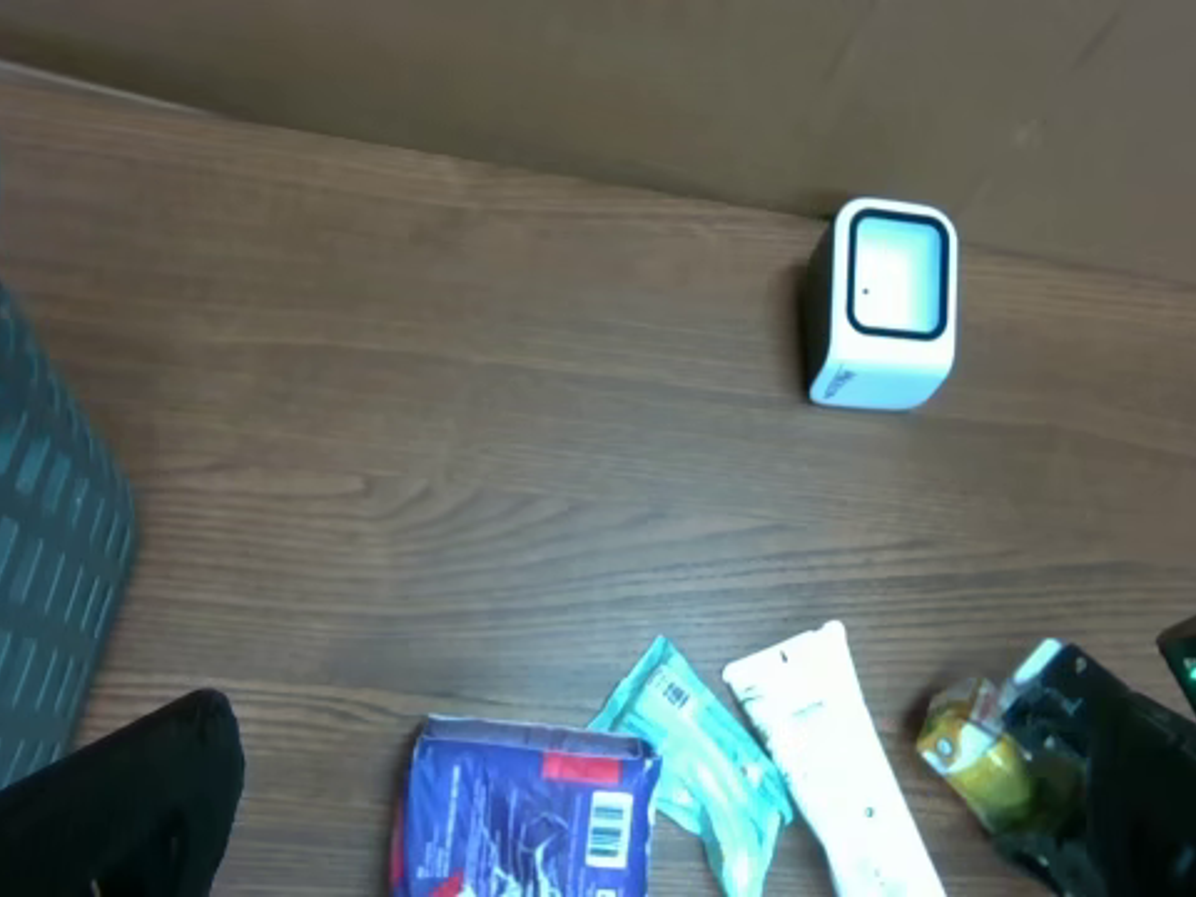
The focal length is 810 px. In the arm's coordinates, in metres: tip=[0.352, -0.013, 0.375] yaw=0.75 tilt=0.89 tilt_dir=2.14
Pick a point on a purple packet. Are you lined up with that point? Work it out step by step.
Purple packet: at (524, 823)
Where the gripper would land if lowered straight down: (497, 784)
Error right in the picture ≈ 0.014 m
Error up in the picture ≈ -0.017 m
Picture right, in the arm's axes = (cos(yaw), sin(yaw)) = (cos(0.75), sin(0.75)) = (0.732, 0.682)
Picture up, in the arm's axes = (-sin(yaw), cos(yaw)) = (-0.682, 0.732)
Move = error right * picture right + error up * picture up = 0.014 * (0.732, 0.682) + (-0.017) * (-0.682, 0.732) = (0.022, -0.003) m
Target = tip + move = (0.352, -0.013) + (0.022, -0.003) = (0.374, -0.016) m
Distance to move = sqrt(0.022^2 + (-0.003)^2) = 0.022 m
Lined up (within 0.02 m)? 0.022 >= 0.02, so no
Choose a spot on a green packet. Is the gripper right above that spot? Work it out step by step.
Green packet: at (723, 798)
Where the gripper would land if lowered straight down: (497, 784)
Error right in the picture ≈ 0.123 m
Error up in the picture ≈ -0.005 m
Picture right, in the arm's axes = (cos(yaw), sin(yaw)) = (cos(0.75), sin(0.75)) = (0.732, 0.682)
Picture up, in the arm's axes = (-sin(yaw), cos(yaw)) = (-0.682, 0.732)
Move = error right * picture right + error up * picture up = 0.123 * (0.732, 0.682) + (-0.005) * (-0.682, 0.732) = (0.093, 0.080) m
Target = tip + move = (0.352, -0.013) + (0.093, 0.080) = (0.445, 0.067) m
Distance to move = sqrt(0.093^2 + 0.080^2) = 0.123 m
Lined up (within 0.02 m)? 0.123 >= 0.02, so no
